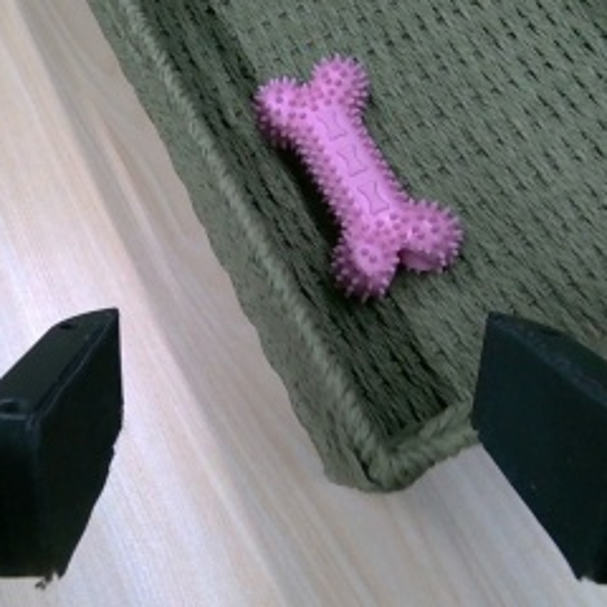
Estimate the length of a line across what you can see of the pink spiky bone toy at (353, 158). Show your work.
True span ≈ 10.1 cm
Edge pixels: (312, 76), (408, 268)
Span in the image = √((408 - 312)² + (268 - 76)²) = 215 px
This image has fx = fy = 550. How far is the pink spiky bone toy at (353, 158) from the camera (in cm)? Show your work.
Depth = focal length × true span / span in the image = 550 × 10.1 / 215 = 25.8 cm
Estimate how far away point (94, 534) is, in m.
0.243
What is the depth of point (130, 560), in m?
0.238
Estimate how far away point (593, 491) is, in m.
0.070
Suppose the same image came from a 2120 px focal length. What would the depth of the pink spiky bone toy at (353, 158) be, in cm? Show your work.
Depth = focal length × true span / span in the image = 2120 × 10.1 / 215 = 99.6 cm
